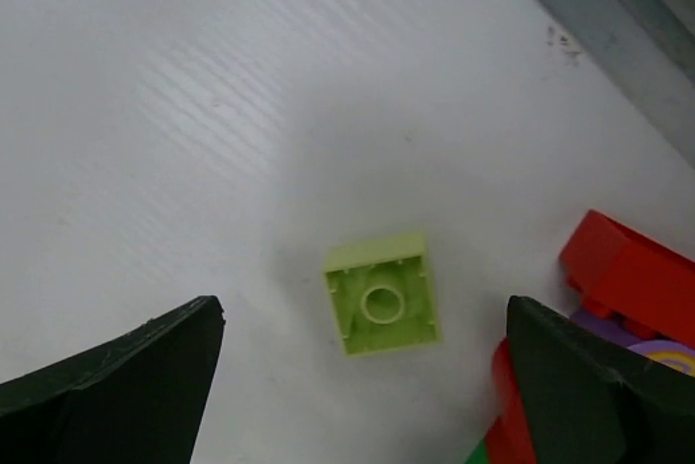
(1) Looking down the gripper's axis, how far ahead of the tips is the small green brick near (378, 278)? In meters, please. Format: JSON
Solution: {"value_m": 0.011}
